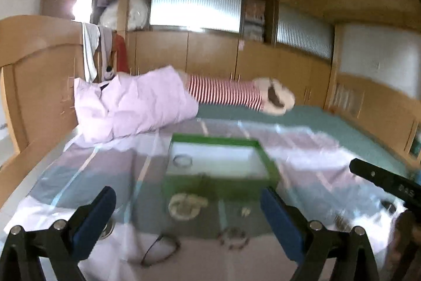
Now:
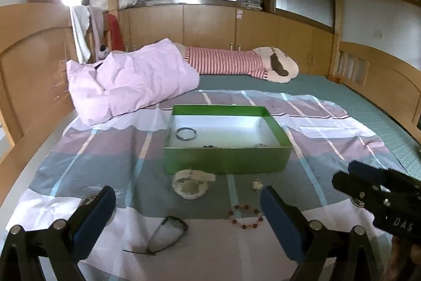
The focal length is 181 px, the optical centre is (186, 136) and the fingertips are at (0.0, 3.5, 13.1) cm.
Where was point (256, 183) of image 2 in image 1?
[245, 209]
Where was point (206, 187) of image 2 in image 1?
[198, 211]
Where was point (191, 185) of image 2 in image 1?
[185, 208]
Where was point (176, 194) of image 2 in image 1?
[171, 215]
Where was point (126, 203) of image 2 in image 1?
[125, 220]
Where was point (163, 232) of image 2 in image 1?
[157, 247]
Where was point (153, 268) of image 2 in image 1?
[147, 278]
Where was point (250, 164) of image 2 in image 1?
[240, 192]
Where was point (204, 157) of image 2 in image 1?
[198, 184]
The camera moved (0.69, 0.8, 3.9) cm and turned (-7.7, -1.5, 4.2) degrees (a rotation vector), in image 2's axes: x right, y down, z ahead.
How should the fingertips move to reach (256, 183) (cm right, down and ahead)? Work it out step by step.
In image 1: (245, 209)
Lens distortion: too large to triangulate
Depth ≈ 33.9 cm
Right of the camera ≈ 14.2 cm
Down from the camera ≈ 9.6 cm
Offset = (right, down, depth) - fingertips = (14.2, 9.6, 33.9) - (0.0, 3.5, 13.1) = (14.2, 6.1, 20.8) cm
If I closed now, would that point be between the fingertips? no
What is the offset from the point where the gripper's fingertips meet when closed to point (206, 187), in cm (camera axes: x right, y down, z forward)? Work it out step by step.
In image 1: (198, 211)
Lens distortion: small
Corrected for the turn = (198, 211) rotated by (7.7, 1.5, -4.2) degrees = (207, 183)
Disparity in y = 183 - 187 = -4 px, too small to triangulate
Depth ≈ 32.7 cm
Right of the camera ≈ 3.6 cm
Down from the camera ≈ 9.6 cm
Offset = (right, down, depth) - fingertips = (3.6, 9.6, 32.7) - (0.0, 3.5, 13.1) = (3.6, 6.1, 19.6) cm
If I closed now, would that point be between the fingertips? no
